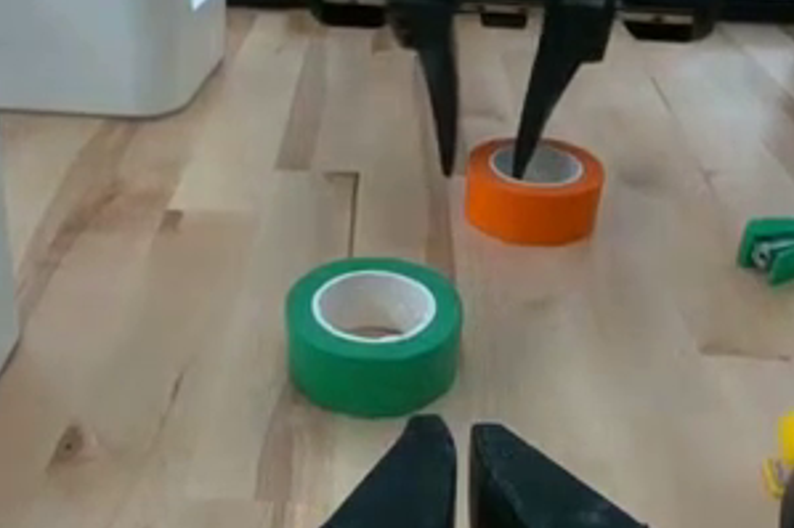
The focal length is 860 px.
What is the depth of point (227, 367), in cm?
30.6
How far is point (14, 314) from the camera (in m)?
0.306
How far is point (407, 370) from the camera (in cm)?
28.0
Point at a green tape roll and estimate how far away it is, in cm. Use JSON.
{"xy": [370, 309], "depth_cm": 31.7}
